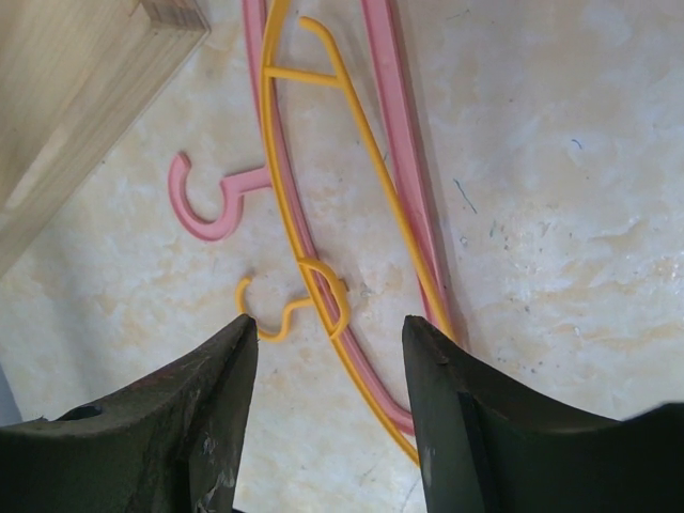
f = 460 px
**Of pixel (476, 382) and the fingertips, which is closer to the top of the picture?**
The fingertips are closer to the top edge than pixel (476, 382).

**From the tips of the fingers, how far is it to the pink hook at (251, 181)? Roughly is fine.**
0.23 m, roughly.

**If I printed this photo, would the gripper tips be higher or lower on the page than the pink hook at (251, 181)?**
In the photo, the gripper tips appear lower than the pink hook at (251, 181).

